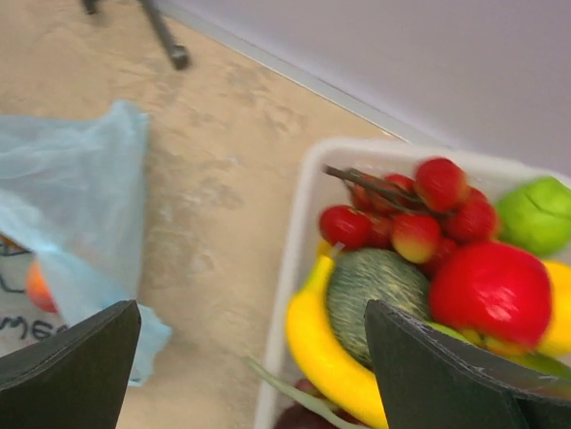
Q: Moving the basket at x=377, y=157 toward the plastic bag at x=39, y=174: is that a move to the left or to the right in this view?
A: left
Q: Does the red fruit at x=440, y=179 measure wider than 2 cm? Write 1 for yes and 0 for no.
A: 1
Q: Moving the plastic bag at x=39, y=174 toward the red fruit at x=440, y=179: is that a move to the left or to the right in this view?
A: right
